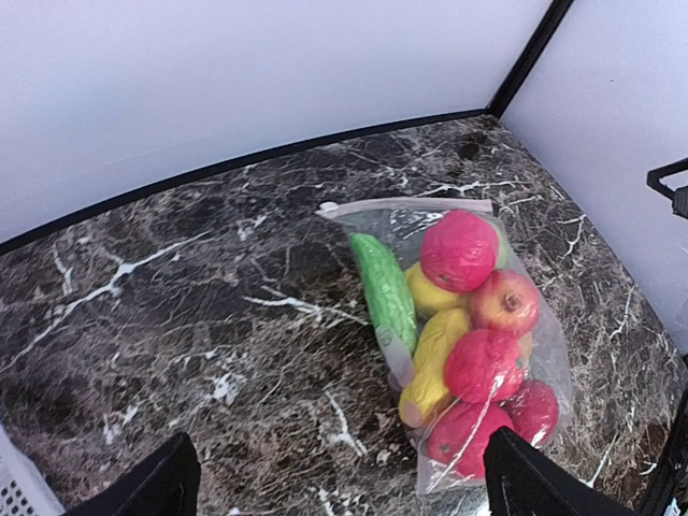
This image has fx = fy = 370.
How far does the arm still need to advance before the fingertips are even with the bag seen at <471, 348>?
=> 167 millimetres
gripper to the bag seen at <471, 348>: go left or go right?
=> Right
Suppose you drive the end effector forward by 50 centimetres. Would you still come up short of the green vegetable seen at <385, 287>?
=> No
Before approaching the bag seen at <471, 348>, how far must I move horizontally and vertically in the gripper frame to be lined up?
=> Right: 109 millimetres / down: 95 millimetres
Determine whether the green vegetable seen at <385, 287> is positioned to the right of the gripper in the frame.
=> Yes
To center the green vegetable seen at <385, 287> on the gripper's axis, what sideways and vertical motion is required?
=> Right: 42 millimetres / down: 73 millimetres
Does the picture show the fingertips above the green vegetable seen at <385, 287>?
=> No
